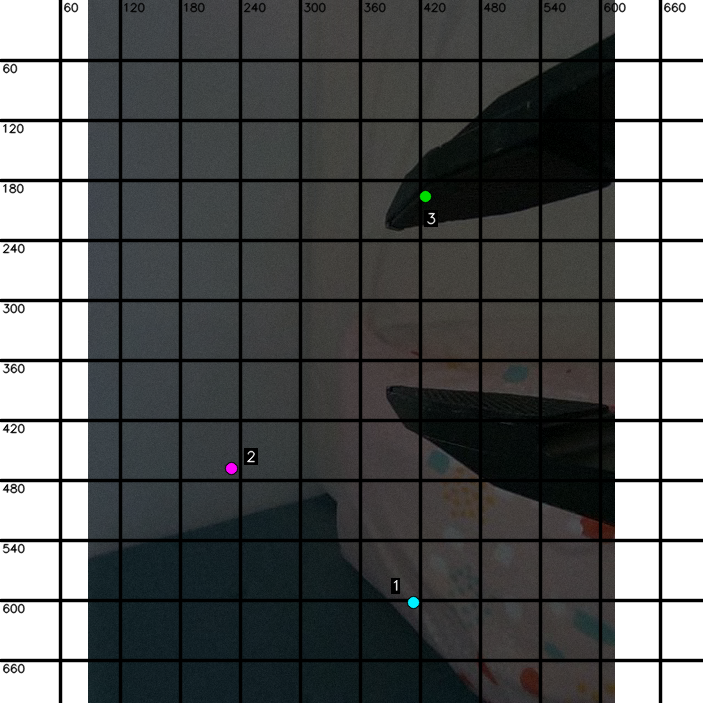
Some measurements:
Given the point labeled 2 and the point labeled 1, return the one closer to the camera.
point labeled 1
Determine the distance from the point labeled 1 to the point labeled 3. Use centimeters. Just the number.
53
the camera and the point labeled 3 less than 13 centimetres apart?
Yes
